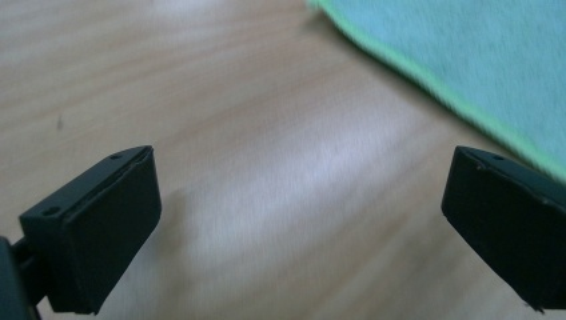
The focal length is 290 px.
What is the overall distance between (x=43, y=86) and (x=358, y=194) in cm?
14.0

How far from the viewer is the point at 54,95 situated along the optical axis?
122 mm

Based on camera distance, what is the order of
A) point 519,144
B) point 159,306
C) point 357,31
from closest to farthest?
point 159,306 → point 519,144 → point 357,31

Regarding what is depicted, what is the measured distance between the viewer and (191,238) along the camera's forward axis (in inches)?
4.00

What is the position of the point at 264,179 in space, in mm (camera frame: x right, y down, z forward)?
(-7, 7, 112)

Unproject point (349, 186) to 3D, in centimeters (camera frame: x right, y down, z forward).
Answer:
(2.6, 1.0, 11.3)

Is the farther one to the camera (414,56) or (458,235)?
(414,56)

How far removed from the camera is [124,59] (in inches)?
5.18

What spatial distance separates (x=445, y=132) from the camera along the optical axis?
126 mm

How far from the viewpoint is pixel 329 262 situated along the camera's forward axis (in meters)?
0.10

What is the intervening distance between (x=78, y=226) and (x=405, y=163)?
110 millimetres

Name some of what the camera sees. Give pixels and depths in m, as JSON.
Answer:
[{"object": "cloth", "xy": [466, 60], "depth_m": 0.144}]

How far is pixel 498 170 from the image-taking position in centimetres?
7.0

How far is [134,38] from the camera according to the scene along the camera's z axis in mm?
137

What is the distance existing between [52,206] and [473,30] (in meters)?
0.19

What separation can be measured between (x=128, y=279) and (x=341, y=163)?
8.6 cm

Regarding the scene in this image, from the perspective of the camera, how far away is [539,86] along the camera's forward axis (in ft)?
0.46

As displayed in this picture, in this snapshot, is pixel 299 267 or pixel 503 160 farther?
pixel 299 267
